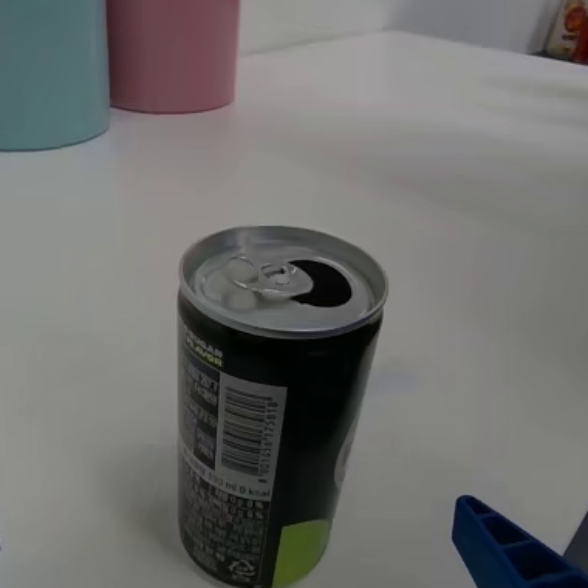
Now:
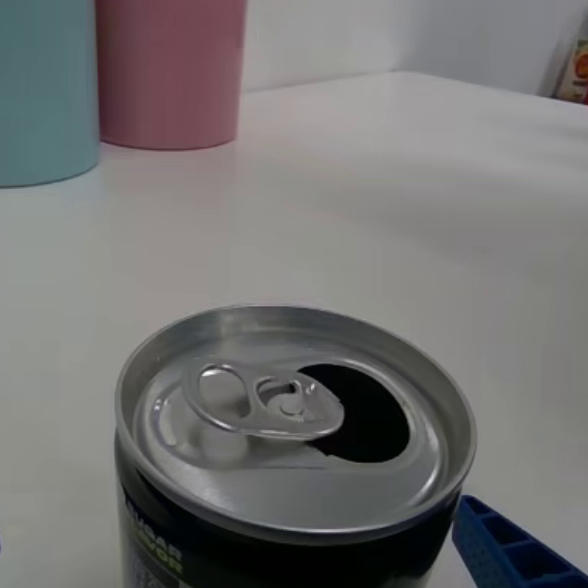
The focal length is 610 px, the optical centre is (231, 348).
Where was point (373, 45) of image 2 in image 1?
[363, 5]
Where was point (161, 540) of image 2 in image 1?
[210, 348]
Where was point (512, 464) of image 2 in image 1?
[459, 364]
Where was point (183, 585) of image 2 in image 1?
[222, 374]
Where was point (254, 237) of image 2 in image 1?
[253, 191]
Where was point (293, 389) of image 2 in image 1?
[283, 271]
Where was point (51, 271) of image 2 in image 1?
[80, 222]
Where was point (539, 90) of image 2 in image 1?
[527, 45]
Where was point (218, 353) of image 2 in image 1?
[238, 252]
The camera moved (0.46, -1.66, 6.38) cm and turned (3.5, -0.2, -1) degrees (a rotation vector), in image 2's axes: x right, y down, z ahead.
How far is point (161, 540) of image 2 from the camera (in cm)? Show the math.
In image 1: (210, 348)
Lens distortion: small
With the camera's turn undone = (210, 348) rotated by (-3.5, 0.2, 1) degrees = (212, 385)
Parallax in y = 385 − 540 = -155 px
Pixels from centre = 385 − 348 = 37 px
Depth = (focal length × move down − pixels from centre × move ahead) ÷ parallax = (610 × (-1.66) − 37 × 6.38) ÷ (-155) = (-1012.6 − 236.06) ÷ (-155) = -1248.66 ÷ (-155) = 8.1 cm
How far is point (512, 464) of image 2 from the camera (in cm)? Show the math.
In image 1: (459, 364)
Lens distortion: small
With the camera's turn undone = (459, 364) rotated by (-3.5, 0.2, 1) degrees = (462, 405)
Parallax in y = 405 − 464 = -59 px
Pixels from centre = 405 − 348 = 57 px
Depth = (focal length × move down − pixels from centre × move ahead) ÷ parallax = (610 × (-1.66) − 57 × 6.38) ÷ (-59) = (-1012.6 − 363.66) ÷ (-59) = -1376.26 ÷ (-59) = 23.3 cm
